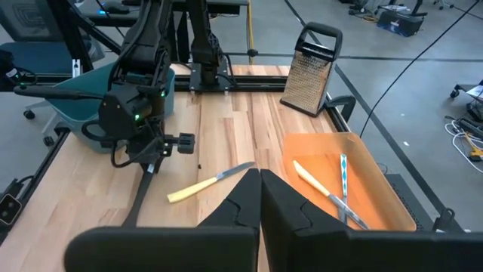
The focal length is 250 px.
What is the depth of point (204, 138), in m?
0.65
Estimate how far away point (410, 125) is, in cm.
214.7
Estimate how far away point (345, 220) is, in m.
0.49
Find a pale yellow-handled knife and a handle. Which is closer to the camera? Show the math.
Pale yellow-handled knife: at (178, 196), depth ≈ 50.5 cm
Handle: at (321, 29), depth ≈ 61.8 cm
Comparison: 50.5 < 61.8
Closer to the camera: pale yellow-handled knife
